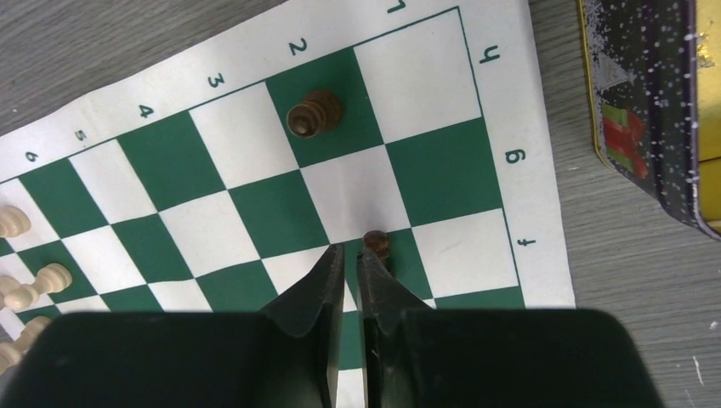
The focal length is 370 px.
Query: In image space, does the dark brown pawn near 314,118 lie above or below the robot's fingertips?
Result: above
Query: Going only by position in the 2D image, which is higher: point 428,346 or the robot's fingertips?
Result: the robot's fingertips
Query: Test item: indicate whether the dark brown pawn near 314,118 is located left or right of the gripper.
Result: left
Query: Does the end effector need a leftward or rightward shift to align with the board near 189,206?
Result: left
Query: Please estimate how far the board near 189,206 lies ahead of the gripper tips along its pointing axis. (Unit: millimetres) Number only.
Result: 29
